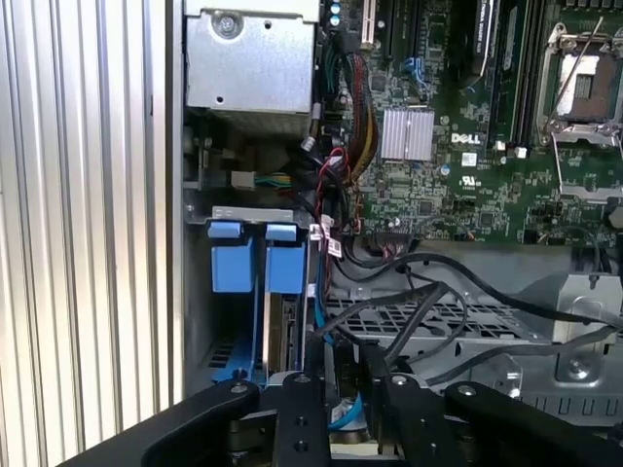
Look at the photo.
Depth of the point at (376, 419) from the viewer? 0.105 m.
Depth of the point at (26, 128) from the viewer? 0.342 m.
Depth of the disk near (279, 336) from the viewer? 0.227 m.
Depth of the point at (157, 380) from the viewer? 0.380 m.
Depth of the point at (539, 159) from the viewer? 0.349 m.
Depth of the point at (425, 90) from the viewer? 0.334 m.
